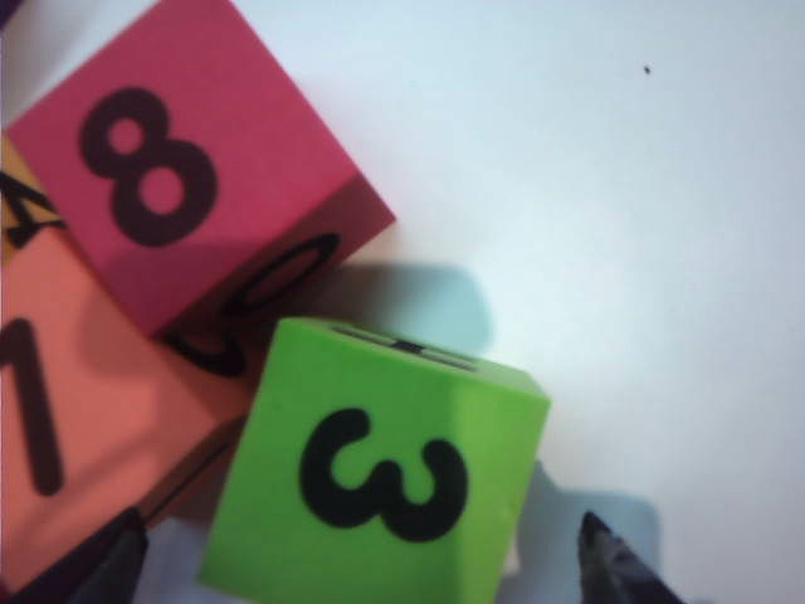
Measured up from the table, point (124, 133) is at 5.0 centimetres.
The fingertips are 5.4 centimetres off the table.
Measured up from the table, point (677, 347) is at 0.0 centimetres.
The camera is 14.8 centimetres above the table.
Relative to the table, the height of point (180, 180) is 5.0 centimetres.
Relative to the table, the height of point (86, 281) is 5.0 centimetres.
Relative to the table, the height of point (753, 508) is 0.0 centimetres.
